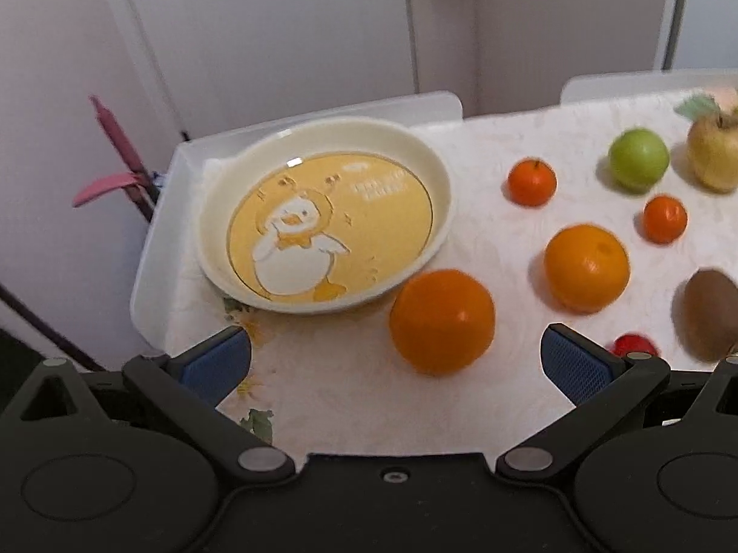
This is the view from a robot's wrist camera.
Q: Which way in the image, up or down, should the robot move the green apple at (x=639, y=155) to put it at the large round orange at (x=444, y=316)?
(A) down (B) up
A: (A)
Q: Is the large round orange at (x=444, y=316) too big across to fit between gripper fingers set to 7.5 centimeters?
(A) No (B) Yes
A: (A)
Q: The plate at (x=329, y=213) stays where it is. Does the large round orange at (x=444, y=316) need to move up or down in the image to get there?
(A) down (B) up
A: (B)
